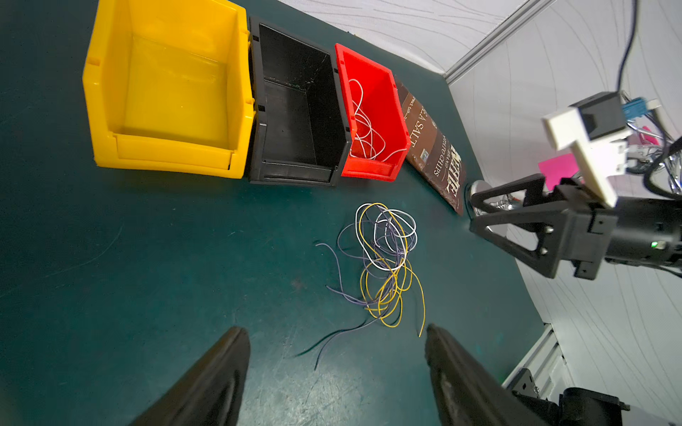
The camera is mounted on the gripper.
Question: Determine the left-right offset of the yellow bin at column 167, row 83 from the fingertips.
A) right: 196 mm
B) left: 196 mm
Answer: B

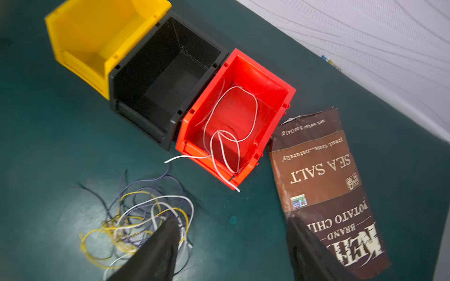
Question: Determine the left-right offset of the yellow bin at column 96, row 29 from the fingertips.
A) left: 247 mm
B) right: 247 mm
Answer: A

